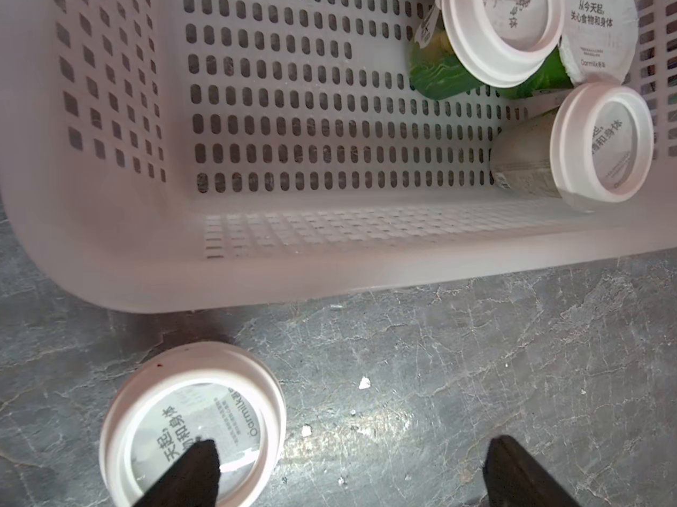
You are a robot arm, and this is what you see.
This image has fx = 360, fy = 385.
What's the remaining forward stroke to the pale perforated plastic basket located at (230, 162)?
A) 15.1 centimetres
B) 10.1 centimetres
A
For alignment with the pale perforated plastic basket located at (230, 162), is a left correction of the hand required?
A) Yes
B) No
A
